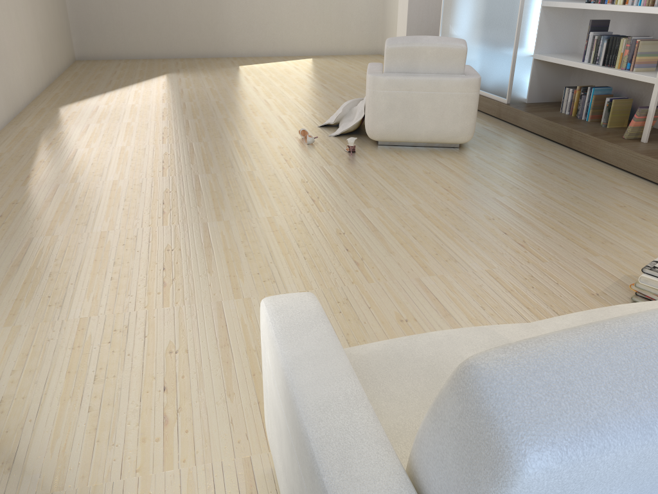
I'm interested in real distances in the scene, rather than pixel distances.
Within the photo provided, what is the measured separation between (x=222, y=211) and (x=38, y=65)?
484 cm

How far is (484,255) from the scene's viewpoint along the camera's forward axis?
9.35 ft

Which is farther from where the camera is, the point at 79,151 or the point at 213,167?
the point at 79,151

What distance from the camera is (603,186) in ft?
12.6

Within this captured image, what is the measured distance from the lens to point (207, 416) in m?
1.78

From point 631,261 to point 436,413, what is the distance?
2449mm

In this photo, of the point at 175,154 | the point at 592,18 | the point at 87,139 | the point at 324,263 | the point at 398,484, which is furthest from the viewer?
the point at 592,18

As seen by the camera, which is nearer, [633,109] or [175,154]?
[175,154]

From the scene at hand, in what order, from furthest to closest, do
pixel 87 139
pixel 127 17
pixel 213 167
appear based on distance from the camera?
pixel 127 17, pixel 87 139, pixel 213 167

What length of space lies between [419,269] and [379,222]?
1.95 feet

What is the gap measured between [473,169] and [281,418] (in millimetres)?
3342

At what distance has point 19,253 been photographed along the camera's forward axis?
281 cm

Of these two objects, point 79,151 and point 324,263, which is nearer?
point 324,263

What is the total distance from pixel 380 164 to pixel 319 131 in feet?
3.66

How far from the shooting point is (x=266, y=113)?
231 inches

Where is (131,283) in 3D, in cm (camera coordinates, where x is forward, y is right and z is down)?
(255, -88, 17)

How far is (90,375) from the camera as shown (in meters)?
1.96

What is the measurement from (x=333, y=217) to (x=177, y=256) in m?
0.94

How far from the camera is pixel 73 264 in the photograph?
2717 millimetres

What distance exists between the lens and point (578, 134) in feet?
15.1

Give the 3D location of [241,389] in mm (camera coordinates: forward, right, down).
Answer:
(1896, -290, 474)

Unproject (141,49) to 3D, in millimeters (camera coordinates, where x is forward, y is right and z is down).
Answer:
(9714, -3193, -3368)

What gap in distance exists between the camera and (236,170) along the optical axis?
4078 mm
